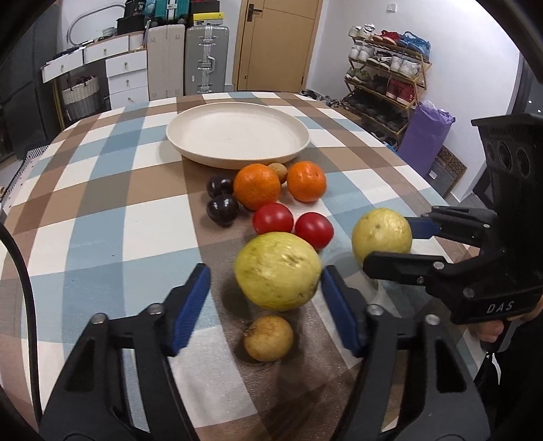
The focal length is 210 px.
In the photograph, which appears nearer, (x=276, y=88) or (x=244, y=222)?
(x=244, y=222)

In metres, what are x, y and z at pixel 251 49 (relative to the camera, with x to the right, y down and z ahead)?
(-0.199, -1.792, 1.658)

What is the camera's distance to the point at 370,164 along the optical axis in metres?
0.301

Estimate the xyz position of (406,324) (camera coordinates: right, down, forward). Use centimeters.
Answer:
(5.4, 4.2, 6.3)

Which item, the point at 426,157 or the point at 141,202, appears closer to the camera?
the point at 141,202

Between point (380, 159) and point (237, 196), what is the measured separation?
0.278 m

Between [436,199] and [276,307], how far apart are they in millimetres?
334

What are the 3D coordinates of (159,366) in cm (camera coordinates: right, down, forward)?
(-3.3, 4.4, 4.4)

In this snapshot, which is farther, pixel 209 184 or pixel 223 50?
pixel 223 50

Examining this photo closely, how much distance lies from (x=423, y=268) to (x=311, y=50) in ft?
8.918

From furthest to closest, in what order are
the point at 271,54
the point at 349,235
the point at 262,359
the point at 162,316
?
the point at 271,54
the point at 349,235
the point at 262,359
the point at 162,316

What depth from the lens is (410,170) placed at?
1.060ft

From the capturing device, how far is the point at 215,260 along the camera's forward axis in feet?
0.502

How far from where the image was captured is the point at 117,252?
138 mm

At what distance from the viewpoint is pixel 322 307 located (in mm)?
141

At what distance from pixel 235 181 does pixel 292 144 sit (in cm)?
14.3

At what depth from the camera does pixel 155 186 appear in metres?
0.195

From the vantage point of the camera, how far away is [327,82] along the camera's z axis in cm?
193.8

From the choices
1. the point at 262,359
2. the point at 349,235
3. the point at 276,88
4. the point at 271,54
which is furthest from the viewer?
the point at 276,88

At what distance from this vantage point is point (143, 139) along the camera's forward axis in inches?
10.13

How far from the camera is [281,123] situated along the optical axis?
31.8cm

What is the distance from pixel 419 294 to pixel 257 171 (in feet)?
0.628

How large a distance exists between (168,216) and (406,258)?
18.8cm
